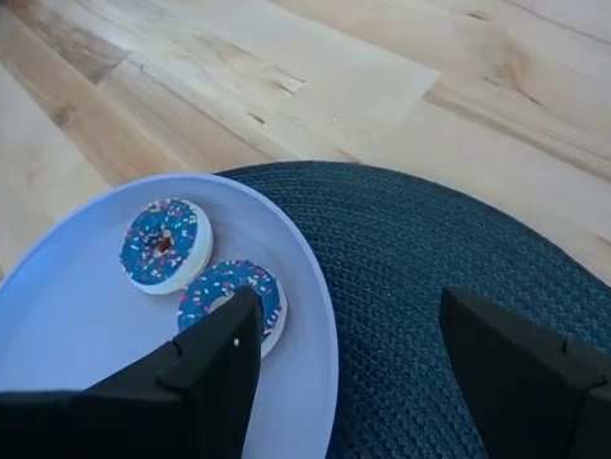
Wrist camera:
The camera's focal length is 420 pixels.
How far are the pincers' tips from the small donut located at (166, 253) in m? I estimate 0.121 metres.
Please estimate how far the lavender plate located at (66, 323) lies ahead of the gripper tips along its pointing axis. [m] 0.091 metres or so.
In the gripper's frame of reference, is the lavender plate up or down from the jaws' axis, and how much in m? Roughly 0.067 metres down.
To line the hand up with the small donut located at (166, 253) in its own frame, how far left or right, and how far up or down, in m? You'd move 0.081 metres left and 0.024 metres down.
